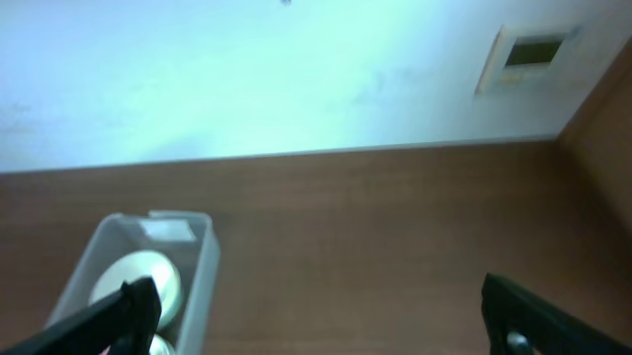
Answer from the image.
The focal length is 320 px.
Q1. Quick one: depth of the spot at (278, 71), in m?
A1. 0.55 m.

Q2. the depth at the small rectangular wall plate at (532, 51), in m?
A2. 0.53 m.

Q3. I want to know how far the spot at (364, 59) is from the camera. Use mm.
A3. 533 mm.

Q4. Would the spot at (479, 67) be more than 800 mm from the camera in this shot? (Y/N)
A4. N.

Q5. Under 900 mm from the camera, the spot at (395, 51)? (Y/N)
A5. Y.

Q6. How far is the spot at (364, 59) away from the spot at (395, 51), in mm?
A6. 51 mm.

